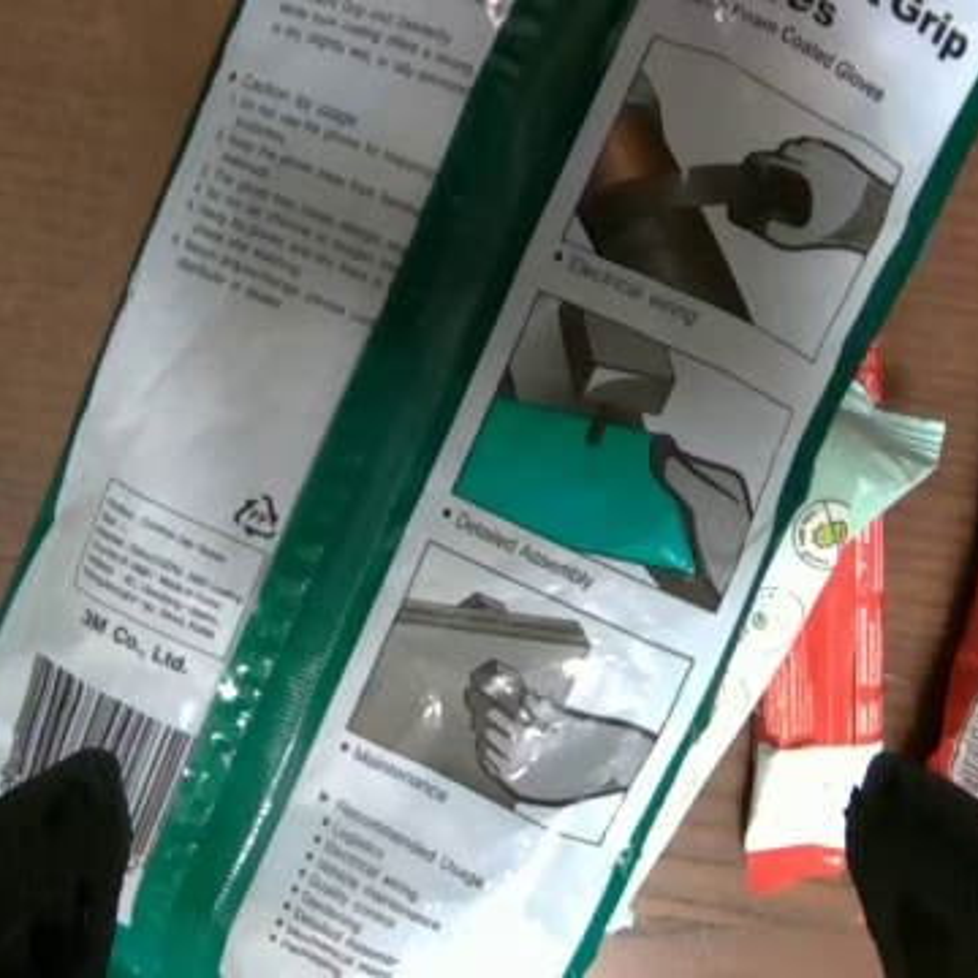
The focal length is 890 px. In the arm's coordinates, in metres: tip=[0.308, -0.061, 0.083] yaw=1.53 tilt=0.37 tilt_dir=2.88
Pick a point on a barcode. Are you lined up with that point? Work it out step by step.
Barcode: pixel (85, 721)
Spot straight below the gripper: (448, 658)
Error right in the image ≈ -0.065 m
Error up in the image ≈ -0.015 m
Image right, in the arm's axes = (cos(yaw), sin(yaw)) = (cos(1.53), sin(1.53)) = (0.041, 0.999)
Image up, in the arm's axes = (-sin(yaw), cos(yaw)) = (-0.999, 0.041)
Move = error right × image right + error up × image up = -0.065 × (0.041, 0.999) + (-0.015) × (-0.999, 0.041) = (0.012, -0.066) m
Goal = tip + move = (0.308, -0.061) + (0.012, -0.066) = (0.320, -0.127) m
Length of the move = √(0.012² + (-0.066)²) = 0.067 m
Lined up (within 0.02 m)? 0.067 ≥ 0.02, so no
